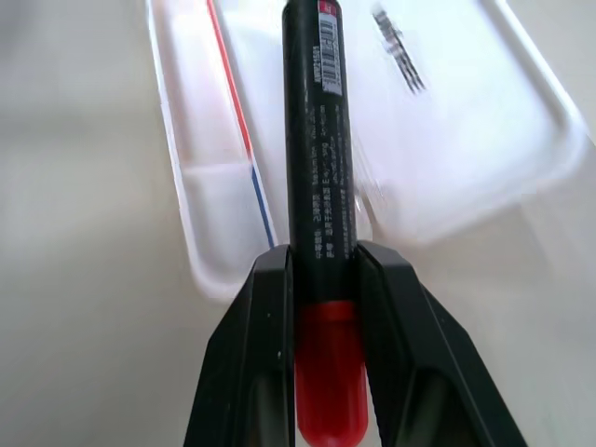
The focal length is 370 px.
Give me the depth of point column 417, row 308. 2.6 in
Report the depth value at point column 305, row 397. 3.3 in
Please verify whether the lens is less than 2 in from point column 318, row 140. no
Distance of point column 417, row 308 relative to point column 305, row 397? 1.4 in
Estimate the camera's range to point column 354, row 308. 3.4 in
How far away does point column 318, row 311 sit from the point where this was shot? 3.3 in
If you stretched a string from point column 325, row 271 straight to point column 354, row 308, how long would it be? 0.4 in
